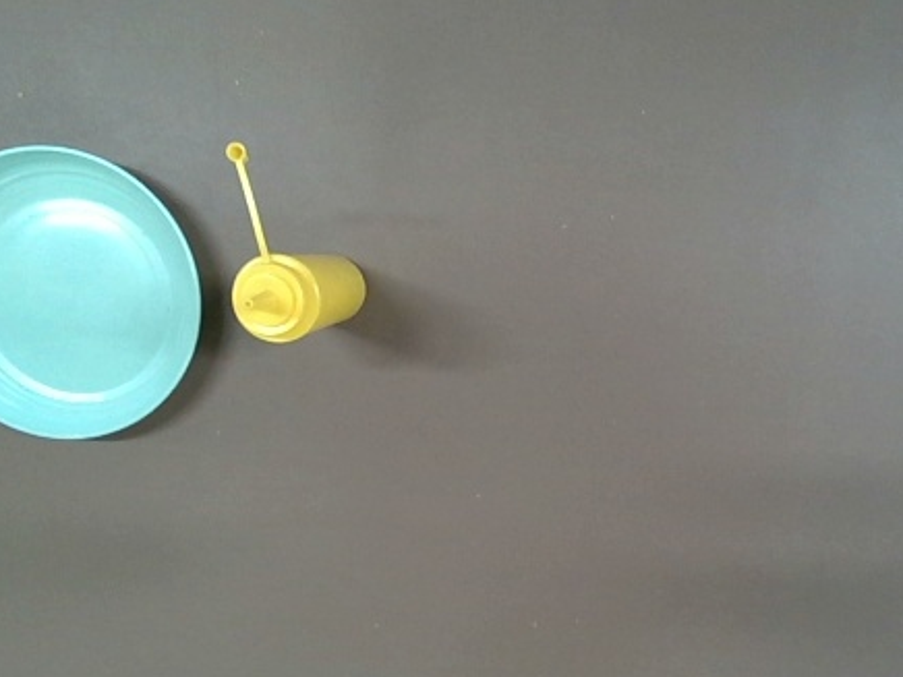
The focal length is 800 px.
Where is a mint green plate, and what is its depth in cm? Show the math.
Position in the image: (54, 280)
Endpoints: (54, 148), (54, 437)
Span in the image = 437 − 148 = 289 px
Real span ≈ 19.7 cm
Depth = focal length × real span / span in the image = 800 × 19.7 / 289 = 54.5 cm
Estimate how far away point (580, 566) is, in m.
0.601
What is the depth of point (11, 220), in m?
0.550
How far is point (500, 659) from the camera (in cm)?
61.5
